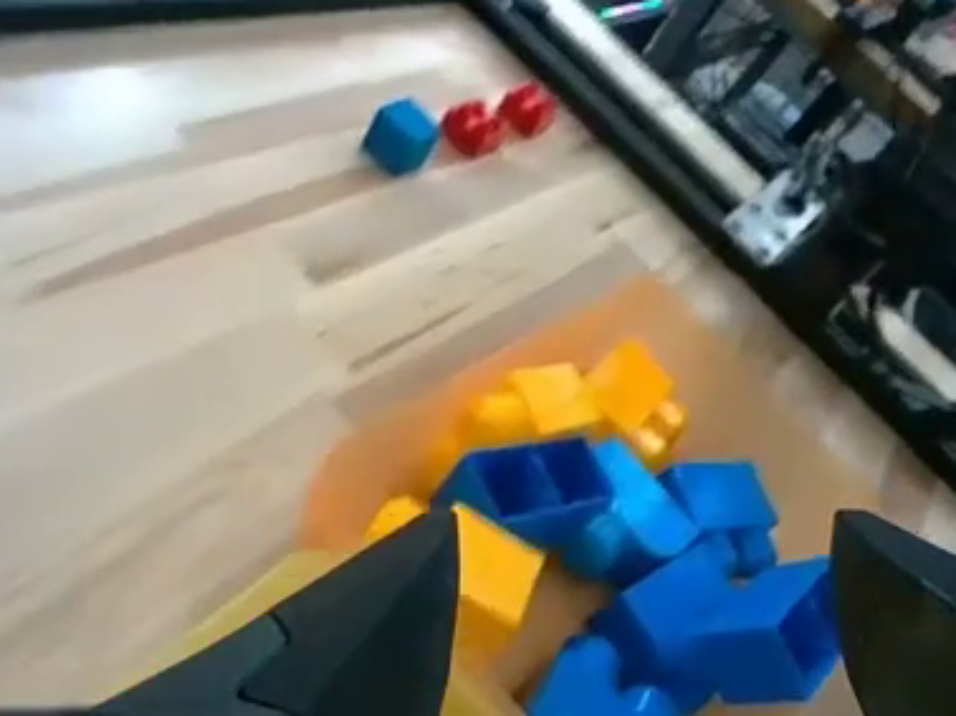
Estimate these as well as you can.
Hit the large blue block at 765,646 sideways toward the farthest side edge of the frame. Which way is that, left or right?
Left.
One statement says the large blue block at 765,646 is right of the image centre; another says it is left. Which should be rejected, the second or the first?
The second.
